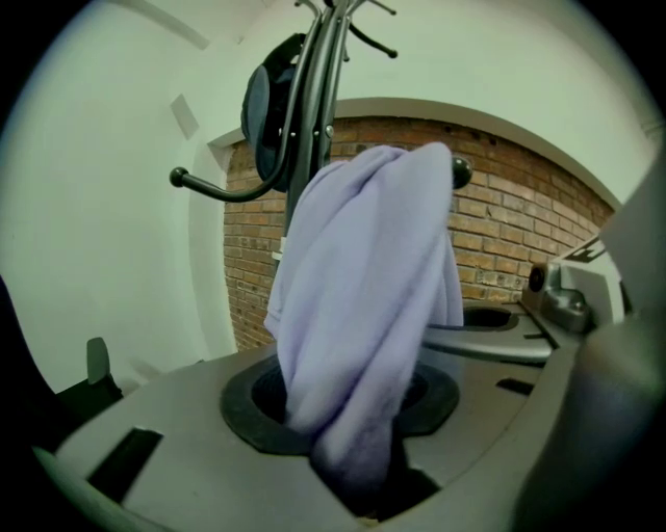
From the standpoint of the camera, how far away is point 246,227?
2.284 feet

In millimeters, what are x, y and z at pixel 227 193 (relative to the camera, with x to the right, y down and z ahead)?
(-108, -71, 131)

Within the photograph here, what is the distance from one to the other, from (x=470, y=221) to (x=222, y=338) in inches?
53.81

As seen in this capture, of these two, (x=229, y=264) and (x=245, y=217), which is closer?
(x=245, y=217)

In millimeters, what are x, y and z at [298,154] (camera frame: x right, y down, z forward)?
(-36, -107, 132)

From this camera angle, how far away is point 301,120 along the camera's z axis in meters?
0.122

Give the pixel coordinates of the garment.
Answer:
[364,311]

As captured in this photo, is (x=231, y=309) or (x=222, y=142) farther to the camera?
(x=231, y=309)

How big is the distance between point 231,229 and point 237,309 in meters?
0.459

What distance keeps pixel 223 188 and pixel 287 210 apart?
2.852ft

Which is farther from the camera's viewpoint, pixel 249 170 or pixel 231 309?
pixel 231 309

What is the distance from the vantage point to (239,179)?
0.671 m

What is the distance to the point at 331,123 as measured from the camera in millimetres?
124

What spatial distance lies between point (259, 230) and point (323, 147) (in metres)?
0.643

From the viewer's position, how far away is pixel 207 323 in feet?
2.346

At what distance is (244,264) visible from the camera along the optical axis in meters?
0.737

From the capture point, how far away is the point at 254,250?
0.701 meters

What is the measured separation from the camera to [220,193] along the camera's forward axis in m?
0.128
